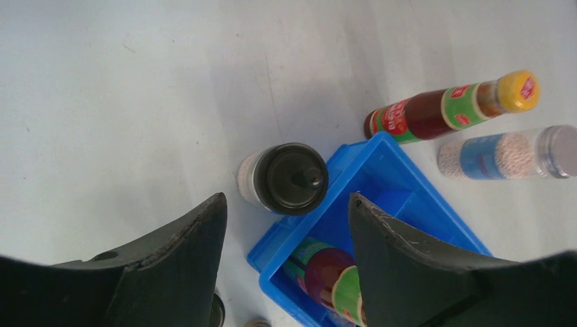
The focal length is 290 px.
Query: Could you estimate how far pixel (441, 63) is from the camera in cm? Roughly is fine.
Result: The depth of pixel (441, 63) is 45cm.
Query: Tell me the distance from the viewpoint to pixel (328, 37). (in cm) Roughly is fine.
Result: Pixel (328, 37) lies at roughly 39cm from the camera.
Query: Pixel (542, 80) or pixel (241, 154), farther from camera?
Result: Out of pixel (542, 80) and pixel (241, 154), the one further from the camera is pixel (542, 80).
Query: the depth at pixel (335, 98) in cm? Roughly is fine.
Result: The distance from the camera to pixel (335, 98) is 39cm.
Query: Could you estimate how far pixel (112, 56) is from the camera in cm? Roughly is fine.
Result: The distance from the camera to pixel (112, 56) is 30cm.
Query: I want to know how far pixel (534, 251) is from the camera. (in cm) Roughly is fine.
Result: Measured from the camera, pixel (534, 251) is 50cm away.
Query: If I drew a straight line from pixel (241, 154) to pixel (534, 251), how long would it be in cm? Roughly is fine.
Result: The segment joining pixel (241, 154) and pixel (534, 251) has a length of 53cm.
